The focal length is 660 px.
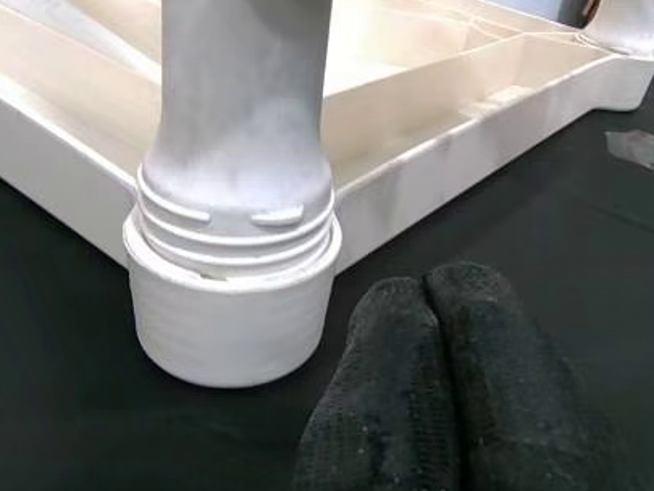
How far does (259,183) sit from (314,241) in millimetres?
24

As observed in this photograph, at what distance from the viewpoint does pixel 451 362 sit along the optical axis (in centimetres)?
7.2

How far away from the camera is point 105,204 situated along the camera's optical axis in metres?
0.202

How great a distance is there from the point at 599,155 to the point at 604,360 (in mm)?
213

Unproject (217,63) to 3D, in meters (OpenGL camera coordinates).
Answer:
(-0.022, 0.038, -0.136)

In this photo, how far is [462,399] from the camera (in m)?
0.066

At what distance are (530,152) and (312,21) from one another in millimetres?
267

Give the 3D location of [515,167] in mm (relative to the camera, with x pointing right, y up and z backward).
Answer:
(105, 44, -355)

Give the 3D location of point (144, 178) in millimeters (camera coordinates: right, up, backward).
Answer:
(-43, 16, -159)

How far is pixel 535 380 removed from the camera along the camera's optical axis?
65 mm

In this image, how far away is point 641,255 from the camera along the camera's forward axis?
295 millimetres

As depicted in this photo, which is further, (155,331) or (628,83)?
(628,83)

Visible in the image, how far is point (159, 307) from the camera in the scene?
164 mm

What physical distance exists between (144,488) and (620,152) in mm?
366

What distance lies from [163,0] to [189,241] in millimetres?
53

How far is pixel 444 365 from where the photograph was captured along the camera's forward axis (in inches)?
2.84

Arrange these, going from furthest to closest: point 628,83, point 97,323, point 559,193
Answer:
point 628,83
point 559,193
point 97,323

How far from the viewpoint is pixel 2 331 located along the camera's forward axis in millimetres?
194

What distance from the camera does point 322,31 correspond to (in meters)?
0.144

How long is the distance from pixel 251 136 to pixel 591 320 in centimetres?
16.3

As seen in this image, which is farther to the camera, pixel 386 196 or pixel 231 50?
pixel 386 196

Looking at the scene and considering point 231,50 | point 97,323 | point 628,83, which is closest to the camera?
point 231,50
